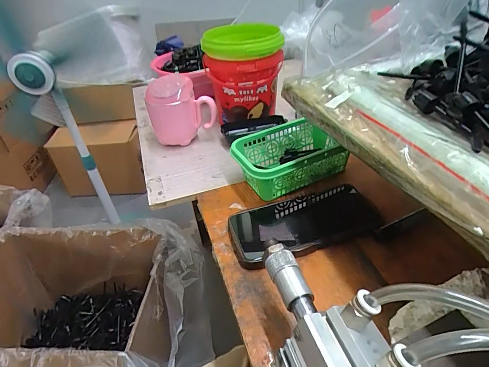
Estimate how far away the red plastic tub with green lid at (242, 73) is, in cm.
55.8
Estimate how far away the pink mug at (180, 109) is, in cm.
53.5
